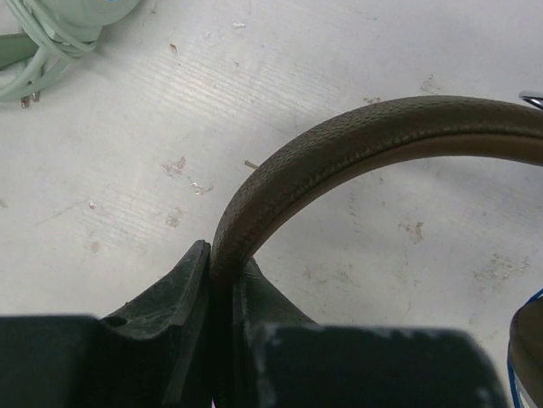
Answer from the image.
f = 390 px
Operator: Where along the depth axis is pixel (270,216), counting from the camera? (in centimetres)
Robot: 9.8 centimetres
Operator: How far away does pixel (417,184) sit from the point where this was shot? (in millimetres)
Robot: 277 millimetres
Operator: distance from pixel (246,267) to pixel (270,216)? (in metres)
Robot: 0.020 metres
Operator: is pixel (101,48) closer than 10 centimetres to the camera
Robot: no
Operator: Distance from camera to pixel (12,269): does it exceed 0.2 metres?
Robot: yes
